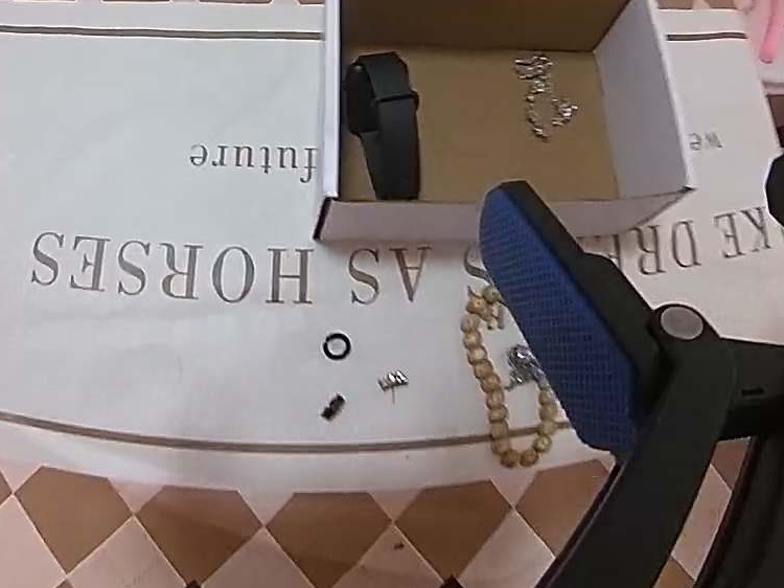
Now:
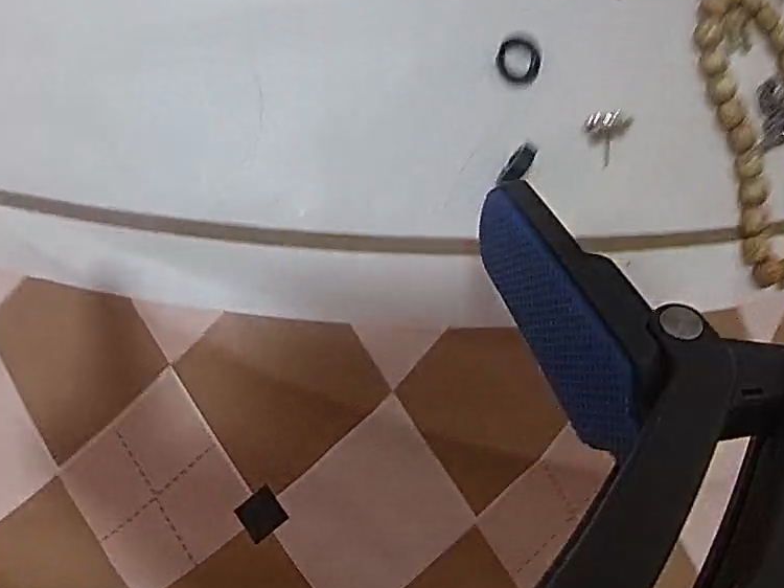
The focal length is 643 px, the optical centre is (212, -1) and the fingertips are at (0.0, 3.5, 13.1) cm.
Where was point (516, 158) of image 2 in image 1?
[332, 403]
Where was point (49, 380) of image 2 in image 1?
[58, 525]
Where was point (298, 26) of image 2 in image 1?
[202, 325]
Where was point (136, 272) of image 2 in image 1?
[109, 463]
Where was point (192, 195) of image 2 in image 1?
[140, 420]
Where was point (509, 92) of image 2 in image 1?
[330, 364]
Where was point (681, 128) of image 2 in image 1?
[448, 379]
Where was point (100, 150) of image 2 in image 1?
[83, 394]
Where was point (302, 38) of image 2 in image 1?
[204, 332]
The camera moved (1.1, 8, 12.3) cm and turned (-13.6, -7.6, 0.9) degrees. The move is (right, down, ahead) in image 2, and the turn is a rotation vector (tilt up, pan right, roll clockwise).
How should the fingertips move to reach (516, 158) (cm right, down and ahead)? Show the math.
Match in image 1: (332, 403)
Lens distortion: large, but it mostly cancels out here
Without the rotation = (332, 403) rotated by (13.6, 7.6, -0.9) degrees = (410, 221)
Shift in x = 410 − 516 = -106 px
Pixels from centre = 410 − 212 = 198 px
Depth = (focal length × move right − pixels from centre × move ahead) ÷ shift = (643 × 1.1 − 198 × 12.3) ÷ (-106) = (707.3 − 2435.4) ÷ (-106) = -1728.1 ÷ (-106) = 16.3 cm
Right of the camera ≈ 8.6 cm
Down from the camera ≈ 4.5 cm
Offset = (right, down, depth) − fingertips = (8.6, 4.5, 16.3) − (0.0, 3.5, 13.1) = (8.6, 1.0, 3.2) cm
If I closed now, would that point be between the fingertips? no
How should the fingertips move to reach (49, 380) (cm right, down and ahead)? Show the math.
Match in image 1: (58, 525)
Lens distortion: too large to triangulate
Depth by eye ≈ 16.0 cm
Right of the camera ≈ -4.8 cm
Down from the camera ≈ 11.1 cm
Offset = (right, down, depth) − fingertips = (-4.8, 11.1, 16.0) − (0.0, 3.5, 13.1) = (-4.8, 7.6, 2.9) cm
If I closed now, would that point be between the fingertips? no
